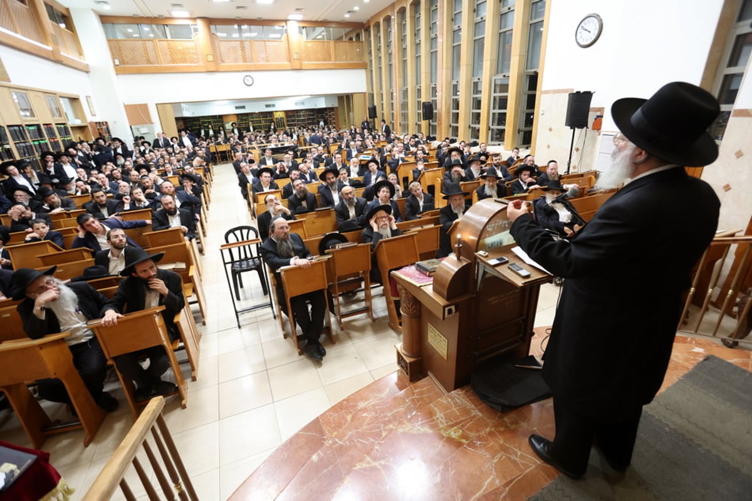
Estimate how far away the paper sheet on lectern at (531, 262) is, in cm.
179.8
